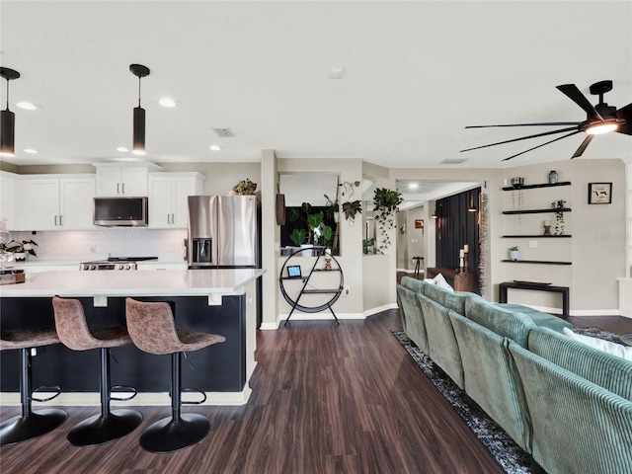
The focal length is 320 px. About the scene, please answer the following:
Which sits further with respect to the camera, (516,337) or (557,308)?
(557,308)

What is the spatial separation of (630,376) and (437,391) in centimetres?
167

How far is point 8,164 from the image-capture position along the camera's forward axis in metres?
5.46

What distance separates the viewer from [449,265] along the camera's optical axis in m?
8.88

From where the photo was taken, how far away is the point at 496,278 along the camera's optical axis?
6.00 m

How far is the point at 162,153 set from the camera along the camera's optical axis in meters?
4.95

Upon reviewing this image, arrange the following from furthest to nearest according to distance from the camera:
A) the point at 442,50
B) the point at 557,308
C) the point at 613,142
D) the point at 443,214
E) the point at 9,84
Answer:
the point at 443,214
the point at 557,308
the point at 613,142
the point at 9,84
the point at 442,50

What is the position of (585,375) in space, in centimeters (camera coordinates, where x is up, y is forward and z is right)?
(-60, 140, 117)

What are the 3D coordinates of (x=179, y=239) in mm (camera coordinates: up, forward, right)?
(-42, 5488, -2332)

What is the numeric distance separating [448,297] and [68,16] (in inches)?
128

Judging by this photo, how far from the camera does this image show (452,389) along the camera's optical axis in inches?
107

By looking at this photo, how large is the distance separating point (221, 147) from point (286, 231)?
6.83 metres

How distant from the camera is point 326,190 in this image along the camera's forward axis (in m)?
8.52

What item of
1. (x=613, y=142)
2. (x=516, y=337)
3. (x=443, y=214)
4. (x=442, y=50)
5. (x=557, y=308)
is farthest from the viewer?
(x=443, y=214)

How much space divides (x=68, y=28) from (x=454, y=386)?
384cm

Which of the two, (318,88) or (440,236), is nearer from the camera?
(318,88)

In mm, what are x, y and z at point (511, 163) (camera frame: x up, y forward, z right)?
(1305, 5707, 3458)

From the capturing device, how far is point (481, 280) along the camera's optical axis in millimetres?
6250

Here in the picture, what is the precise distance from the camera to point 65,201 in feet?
17.2

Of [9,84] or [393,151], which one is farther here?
[393,151]

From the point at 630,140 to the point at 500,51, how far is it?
3.67 metres

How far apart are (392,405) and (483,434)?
635mm

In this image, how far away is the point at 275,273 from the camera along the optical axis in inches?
188
